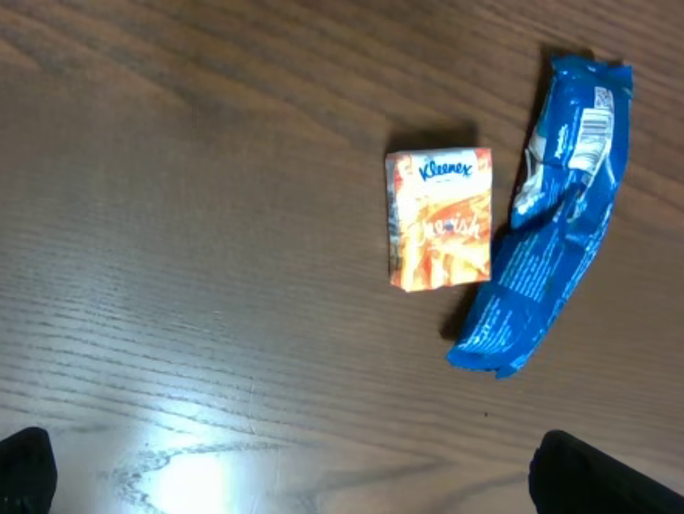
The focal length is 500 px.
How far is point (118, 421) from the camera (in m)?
0.29
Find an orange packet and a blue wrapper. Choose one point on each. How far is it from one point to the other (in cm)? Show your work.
Orange packet: pixel (438, 180), depth ≈ 26.1 cm
Blue wrapper: pixel (581, 140), depth ≈ 27.2 cm
Gap across the image ≈ 8.5 cm
Depth gap = 27.2 - 26.1 = 1.1 cm
Distance = √(gap across the image² + depth gap²) = √(8.5² + 1.1²) = 8.6 cm
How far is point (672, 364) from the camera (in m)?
0.36
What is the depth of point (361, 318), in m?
0.30
